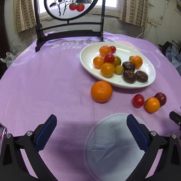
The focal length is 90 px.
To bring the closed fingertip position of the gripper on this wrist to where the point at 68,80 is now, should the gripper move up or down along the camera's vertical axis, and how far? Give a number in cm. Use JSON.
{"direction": "up", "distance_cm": 6.5}

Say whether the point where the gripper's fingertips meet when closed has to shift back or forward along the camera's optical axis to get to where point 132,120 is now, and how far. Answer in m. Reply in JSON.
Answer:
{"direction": "back", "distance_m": 0.038}

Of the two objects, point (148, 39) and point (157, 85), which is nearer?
point (157, 85)

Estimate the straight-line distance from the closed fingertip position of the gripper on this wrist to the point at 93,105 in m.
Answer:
0.05

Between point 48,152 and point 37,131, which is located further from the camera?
point 48,152

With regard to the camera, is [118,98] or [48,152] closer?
[48,152]

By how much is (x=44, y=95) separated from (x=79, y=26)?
999 mm

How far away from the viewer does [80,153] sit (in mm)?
123

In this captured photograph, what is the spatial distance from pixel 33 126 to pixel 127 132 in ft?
0.66

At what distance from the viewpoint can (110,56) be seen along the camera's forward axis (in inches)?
8.16

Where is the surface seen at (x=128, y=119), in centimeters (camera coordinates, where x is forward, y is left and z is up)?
(10.6, -5.2, -4.1)

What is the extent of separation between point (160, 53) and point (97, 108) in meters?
0.56

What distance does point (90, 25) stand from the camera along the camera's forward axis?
80.4 cm

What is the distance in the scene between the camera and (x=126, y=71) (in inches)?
8.34

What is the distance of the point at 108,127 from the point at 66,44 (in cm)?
39.4

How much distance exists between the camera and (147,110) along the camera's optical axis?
165 mm

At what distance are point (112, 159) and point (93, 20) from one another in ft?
3.75

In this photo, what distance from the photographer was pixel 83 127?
0.505 feet

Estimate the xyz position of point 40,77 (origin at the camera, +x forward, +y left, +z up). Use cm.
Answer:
(23.1, 15.7, 4.2)

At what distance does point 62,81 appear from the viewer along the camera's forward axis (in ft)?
0.73

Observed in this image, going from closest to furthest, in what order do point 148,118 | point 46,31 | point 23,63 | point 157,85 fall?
point 148,118, point 157,85, point 23,63, point 46,31

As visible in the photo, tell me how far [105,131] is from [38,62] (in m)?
0.33

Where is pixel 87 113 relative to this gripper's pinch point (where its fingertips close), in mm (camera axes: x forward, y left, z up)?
(41, 7, -11)

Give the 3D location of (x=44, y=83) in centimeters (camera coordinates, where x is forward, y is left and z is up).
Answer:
(21.6, 12.9, 1.9)

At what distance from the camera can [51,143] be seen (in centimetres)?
12.9

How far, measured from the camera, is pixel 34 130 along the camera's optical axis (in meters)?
0.07

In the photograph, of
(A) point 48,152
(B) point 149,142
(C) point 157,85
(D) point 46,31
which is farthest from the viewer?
(D) point 46,31
